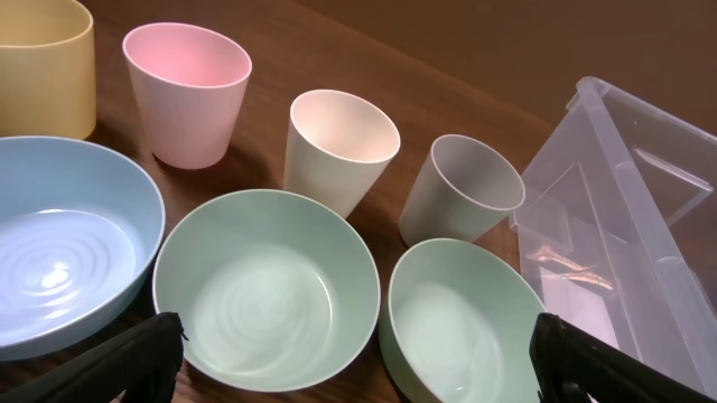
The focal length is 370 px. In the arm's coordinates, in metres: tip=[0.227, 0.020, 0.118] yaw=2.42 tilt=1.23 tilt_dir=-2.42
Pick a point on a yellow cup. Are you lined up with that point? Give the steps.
Yellow cup: pixel (48, 96)
Going straight down, the gripper lands: below the picture
Error right in the picture: about -0.169 m
Error up in the picture: about 0.153 m
Picture right, in the arm's axes = (cos(yaw), sin(yaw)) = (cos(2.42), sin(2.42)) = (-0.751, 0.661)
Picture up, in the arm's axes = (-sin(yaw), cos(yaw)) = (-0.661, -0.751)
Move = error right * picture right + error up * picture up = -0.169 * (-0.751, 0.661) + 0.153 * (-0.661, -0.751) = (0.026, -0.227) m
New position = tip + move = (0.227, 0.020) + (0.026, -0.227) = (0.253, -0.207) m
Distance to move = sqrt(0.026^2 + (-0.227)^2) = 0.228 m
Lined up (within 0.02 m)? 0.228 >= 0.02, so no
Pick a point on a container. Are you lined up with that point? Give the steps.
Container: pixel (613, 222)
Going straight down, the gripper lands: below the picture
Error right in the picture: about 0.184 m
Error up in the picture: about 0.112 m
Picture right, in the arm's axes = (cos(yaw), sin(yaw)) = (cos(2.42), sin(2.42)) = (-0.751, 0.661)
Picture up, in the arm's axes = (-sin(yaw), cos(yaw)) = (-0.661, -0.751)
Move = error right * picture right + error up * picture up = 0.184 * (-0.751, 0.661) + 0.112 * (-0.661, -0.751) = (-0.212, 0.038) m
New position = tip + move = (0.227, 0.020) + (-0.212, 0.038) = (0.015, 0.058) m
Distance to move = sqrt((-0.212)^2 + 0.038^2) = 0.215 m
Lined up (within 0.02 m)? 0.215 >= 0.02, so no
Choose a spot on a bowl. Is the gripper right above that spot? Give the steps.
Bowl: pixel (81, 199)
Going straight down, the gripper lands: below the picture
Error right in the picture: about -0.138 m
Error up in the picture: about 0.112 m
Picture right, in the arm's axes = (cos(yaw), sin(yaw)) = (cos(2.42), sin(2.42)) = (-0.751, 0.661)
Picture up, in the arm's axes = (-sin(yaw), cos(yaw)) = (-0.661, -0.751)
Move = error right * picture right + error up * picture up = -0.138 * (-0.751, 0.661) + 0.112 * (-0.661, -0.751) = (0.030, -0.175) m
New position = tip + move = (0.227, 0.020) + (0.030, -0.175) = (0.257, -0.155) m
Distance to move = sqrt(0.030^2 + (-0.175)^2) = 0.178 m
Lined up (within 0.02 m)? 0.178 >= 0.02, so no
